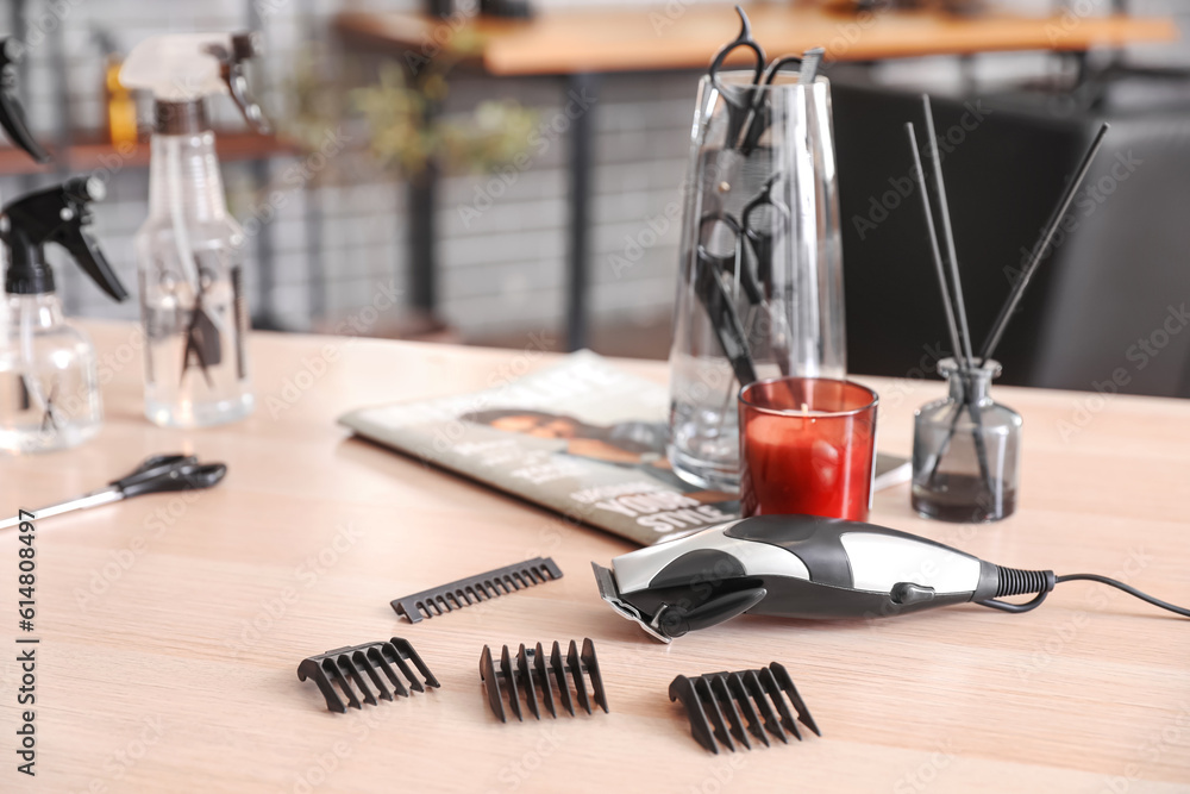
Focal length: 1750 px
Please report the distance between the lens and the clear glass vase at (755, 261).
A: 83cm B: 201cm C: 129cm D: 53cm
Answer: A
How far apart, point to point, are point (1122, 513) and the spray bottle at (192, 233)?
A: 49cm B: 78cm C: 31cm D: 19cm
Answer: A
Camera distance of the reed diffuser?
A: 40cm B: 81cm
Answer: B
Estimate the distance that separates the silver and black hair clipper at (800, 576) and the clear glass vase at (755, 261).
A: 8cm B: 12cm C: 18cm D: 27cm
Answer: C
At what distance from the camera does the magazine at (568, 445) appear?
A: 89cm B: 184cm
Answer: A
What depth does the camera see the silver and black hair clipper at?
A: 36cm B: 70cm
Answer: B
